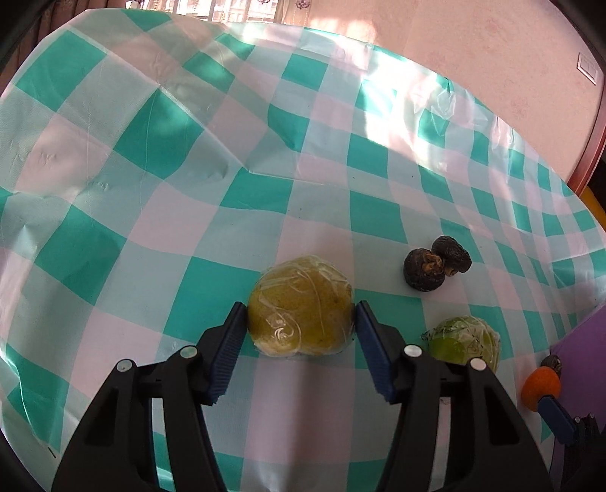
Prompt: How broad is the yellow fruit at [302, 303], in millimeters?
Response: 52 millimeters

